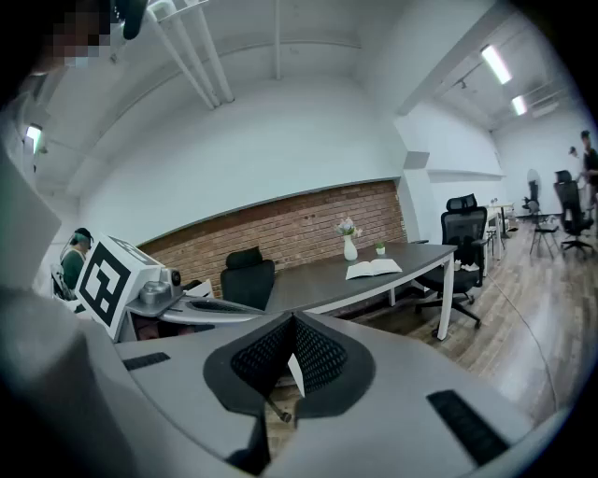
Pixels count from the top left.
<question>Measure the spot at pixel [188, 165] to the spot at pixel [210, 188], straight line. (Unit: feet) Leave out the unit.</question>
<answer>1.4</answer>
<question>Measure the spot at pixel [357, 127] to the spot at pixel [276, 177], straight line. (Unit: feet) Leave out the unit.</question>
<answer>3.7</answer>
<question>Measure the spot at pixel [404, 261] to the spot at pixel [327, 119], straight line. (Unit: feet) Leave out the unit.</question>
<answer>5.2</answer>
